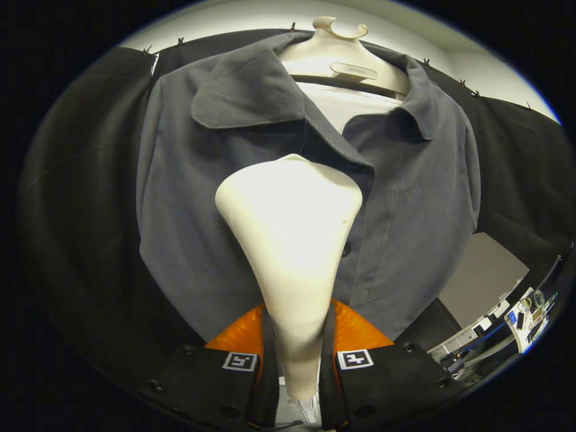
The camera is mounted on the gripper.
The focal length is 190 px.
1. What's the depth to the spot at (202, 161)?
Depth: 16.1 cm.
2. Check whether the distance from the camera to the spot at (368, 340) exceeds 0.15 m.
No.
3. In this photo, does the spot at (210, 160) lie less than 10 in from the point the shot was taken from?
Yes.
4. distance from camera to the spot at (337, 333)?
Estimated at 9.2 cm.
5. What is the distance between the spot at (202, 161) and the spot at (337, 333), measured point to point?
I'd say 18.8 cm.
